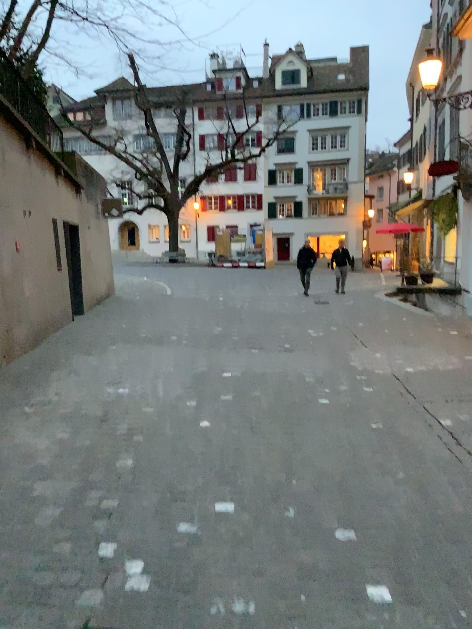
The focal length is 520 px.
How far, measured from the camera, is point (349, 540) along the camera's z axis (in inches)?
97.2

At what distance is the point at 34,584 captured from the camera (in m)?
2.10

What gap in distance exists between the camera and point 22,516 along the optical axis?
2648 mm

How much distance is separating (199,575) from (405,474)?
1.61 meters

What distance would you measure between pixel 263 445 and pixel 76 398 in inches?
77.0

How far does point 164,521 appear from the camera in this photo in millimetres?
2609

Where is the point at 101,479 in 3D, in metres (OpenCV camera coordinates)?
(-0.79, 1.01, 3.08)

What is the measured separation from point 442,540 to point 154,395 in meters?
2.95

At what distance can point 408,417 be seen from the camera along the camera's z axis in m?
4.35

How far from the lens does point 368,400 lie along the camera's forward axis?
480 cm

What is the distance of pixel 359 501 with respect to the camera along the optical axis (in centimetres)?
287

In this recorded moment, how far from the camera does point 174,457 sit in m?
3.43

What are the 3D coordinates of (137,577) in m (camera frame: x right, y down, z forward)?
(-0.40, 1.11, 2.15)

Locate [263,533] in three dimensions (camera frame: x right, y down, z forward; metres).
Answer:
(0.14, 1.09, 2.52)

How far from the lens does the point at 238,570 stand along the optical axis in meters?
2.22

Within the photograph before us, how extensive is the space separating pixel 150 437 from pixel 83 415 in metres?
0.78
